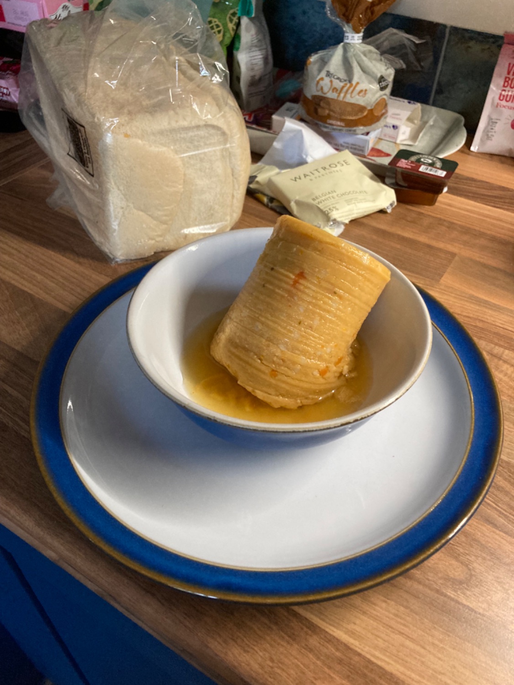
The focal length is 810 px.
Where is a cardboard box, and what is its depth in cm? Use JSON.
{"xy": [403, 121], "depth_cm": 78.7}
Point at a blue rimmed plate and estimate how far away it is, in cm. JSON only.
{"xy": [254, 491], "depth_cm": 44.5}
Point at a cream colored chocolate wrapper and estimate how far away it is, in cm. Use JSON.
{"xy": [331, 191], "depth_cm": 68.6}
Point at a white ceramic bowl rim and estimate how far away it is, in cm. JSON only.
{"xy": [258, 424], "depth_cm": 41.1}
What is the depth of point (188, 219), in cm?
64.2
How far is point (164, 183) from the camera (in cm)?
60.4
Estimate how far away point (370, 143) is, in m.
0.76
